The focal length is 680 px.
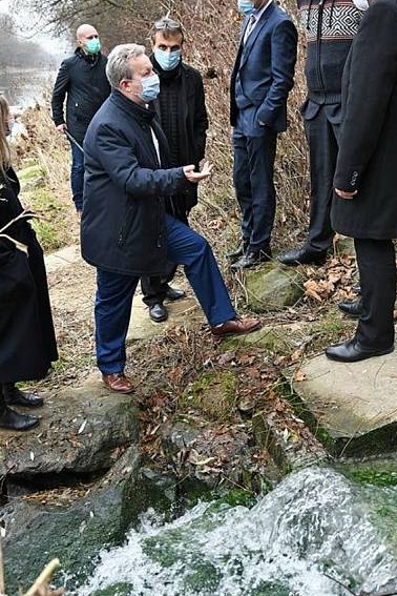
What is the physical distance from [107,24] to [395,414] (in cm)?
1696

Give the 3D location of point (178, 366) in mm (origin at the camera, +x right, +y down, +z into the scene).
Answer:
(-127, 423, 4255)

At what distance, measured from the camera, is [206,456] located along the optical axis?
358 centimetres

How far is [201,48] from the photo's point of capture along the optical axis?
7174 millimetres

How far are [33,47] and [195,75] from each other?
73.9 meters

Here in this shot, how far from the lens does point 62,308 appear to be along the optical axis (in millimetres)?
6136

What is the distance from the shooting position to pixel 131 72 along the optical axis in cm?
354

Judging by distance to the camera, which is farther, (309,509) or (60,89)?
(60,89)

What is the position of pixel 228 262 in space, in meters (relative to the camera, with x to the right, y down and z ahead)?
(0.23, -0.28, 5.26)

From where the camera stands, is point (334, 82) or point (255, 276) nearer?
point (334, 82)

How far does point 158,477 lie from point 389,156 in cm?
201

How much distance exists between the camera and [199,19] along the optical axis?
24.5 feet

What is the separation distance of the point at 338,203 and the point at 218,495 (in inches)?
62.7

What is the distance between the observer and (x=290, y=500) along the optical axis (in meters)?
3.10

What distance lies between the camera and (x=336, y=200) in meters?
3.45

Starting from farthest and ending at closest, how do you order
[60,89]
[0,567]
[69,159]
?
[69,159], [60,89], [0,567]

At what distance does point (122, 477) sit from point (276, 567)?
993 mm

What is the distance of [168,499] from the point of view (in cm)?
354

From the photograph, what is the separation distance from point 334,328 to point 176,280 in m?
2.17

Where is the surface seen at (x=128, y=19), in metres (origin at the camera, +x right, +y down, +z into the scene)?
(-1.64, -6.53, 15.78)

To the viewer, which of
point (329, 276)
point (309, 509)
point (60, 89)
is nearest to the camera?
point (309, 509)

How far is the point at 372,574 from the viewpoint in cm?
266

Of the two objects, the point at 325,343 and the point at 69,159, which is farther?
the point at 69,159
